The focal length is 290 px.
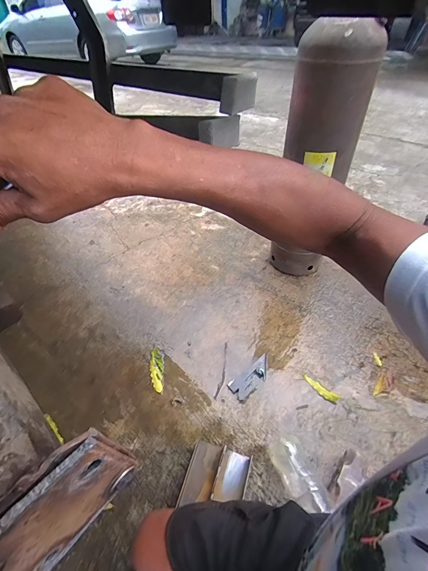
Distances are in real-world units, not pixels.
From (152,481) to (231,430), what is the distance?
246 mm

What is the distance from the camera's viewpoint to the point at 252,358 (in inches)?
40.11

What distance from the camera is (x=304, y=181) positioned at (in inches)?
10.49

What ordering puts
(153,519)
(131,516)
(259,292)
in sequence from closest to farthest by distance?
1. (153,519)
2. (131,516)
3. (259,292)

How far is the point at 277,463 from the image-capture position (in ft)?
2.485

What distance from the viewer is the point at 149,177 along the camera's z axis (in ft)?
0.720

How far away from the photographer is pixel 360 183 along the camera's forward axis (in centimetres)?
179.6

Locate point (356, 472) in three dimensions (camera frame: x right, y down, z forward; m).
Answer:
(0.351, 0.459, 0.714)

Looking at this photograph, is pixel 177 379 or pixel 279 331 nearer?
pixel 177 379

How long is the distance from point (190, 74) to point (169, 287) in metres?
0.840

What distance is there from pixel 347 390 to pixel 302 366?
0.153 m

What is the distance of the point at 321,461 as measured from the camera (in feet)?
2.562

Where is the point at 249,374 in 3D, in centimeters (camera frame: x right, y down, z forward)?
(11.7, 29.5, 96.4)

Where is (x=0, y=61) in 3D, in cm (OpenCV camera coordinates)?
(-82.6, -86.6, 112.3)

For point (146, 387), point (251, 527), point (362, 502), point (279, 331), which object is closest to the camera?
point (362, 502)

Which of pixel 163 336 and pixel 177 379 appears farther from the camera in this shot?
pixel 163 336

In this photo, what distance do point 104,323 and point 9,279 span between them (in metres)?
0.718

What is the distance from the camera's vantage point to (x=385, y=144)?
206.7 centimetres

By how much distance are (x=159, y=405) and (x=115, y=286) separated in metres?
0.611

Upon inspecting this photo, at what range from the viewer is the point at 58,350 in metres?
1.090

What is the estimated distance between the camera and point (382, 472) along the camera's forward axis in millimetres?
270

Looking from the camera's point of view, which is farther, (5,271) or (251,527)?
(5,271)

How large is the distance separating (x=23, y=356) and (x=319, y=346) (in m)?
1.051
